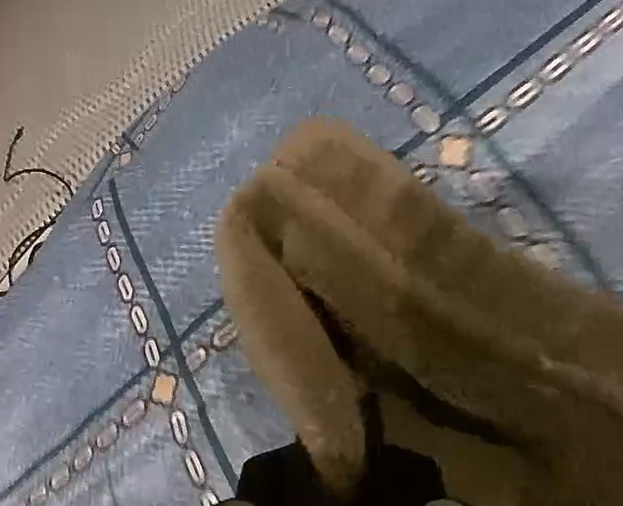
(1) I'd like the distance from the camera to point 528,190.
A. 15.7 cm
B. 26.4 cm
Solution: A.
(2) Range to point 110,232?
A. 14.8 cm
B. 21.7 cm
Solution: B.
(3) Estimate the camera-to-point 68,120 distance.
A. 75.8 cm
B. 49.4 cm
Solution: A.
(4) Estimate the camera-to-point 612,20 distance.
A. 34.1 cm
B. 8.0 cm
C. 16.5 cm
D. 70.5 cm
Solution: C.
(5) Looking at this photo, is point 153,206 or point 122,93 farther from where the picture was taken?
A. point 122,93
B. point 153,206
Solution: A.
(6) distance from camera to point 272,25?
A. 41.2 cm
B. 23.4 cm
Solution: B.
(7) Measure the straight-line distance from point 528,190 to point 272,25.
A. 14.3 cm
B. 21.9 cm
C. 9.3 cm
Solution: A.
